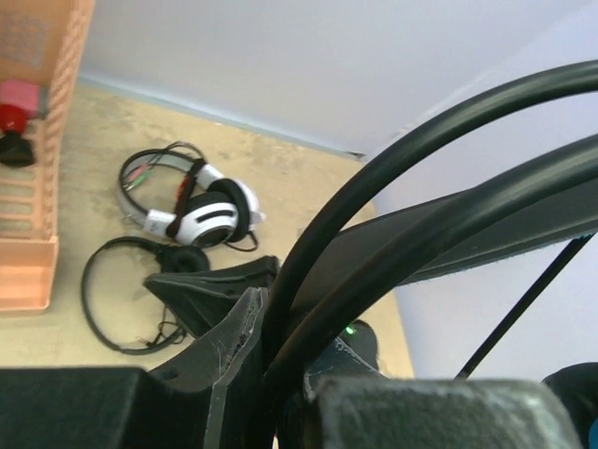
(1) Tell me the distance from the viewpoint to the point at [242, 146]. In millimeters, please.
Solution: 788
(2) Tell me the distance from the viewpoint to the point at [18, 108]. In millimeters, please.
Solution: 520
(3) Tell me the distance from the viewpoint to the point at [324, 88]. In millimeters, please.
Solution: 774
